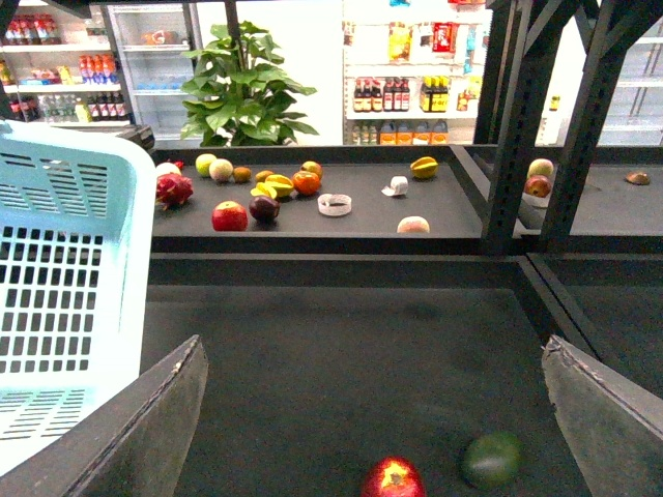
**Would a move to the left bring the gripper in line with the basket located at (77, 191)?
Options: No | Yes**
Yes

**how far ahead of the gripper tips is the basket along its axis
Options: 127.1 cm | 31.9 cm | 253.8 cm | 63.6 cm**
31.9 cm

